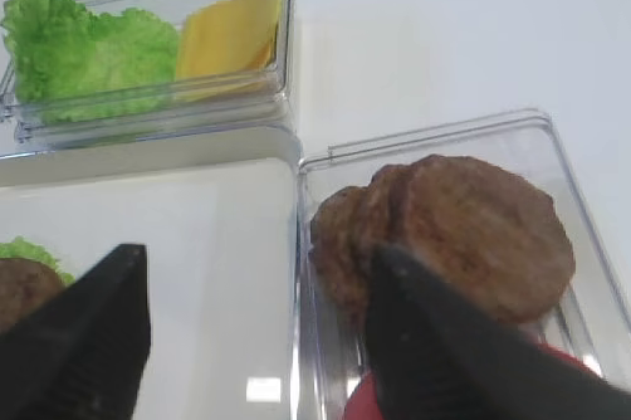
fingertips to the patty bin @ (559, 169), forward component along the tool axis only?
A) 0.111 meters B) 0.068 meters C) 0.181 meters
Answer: C
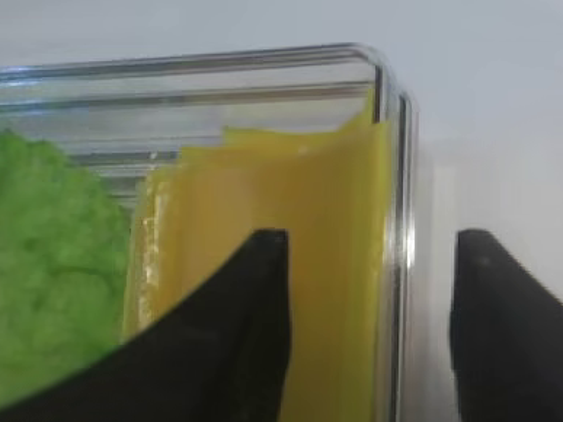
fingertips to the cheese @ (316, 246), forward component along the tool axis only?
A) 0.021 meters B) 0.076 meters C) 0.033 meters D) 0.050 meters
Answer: D
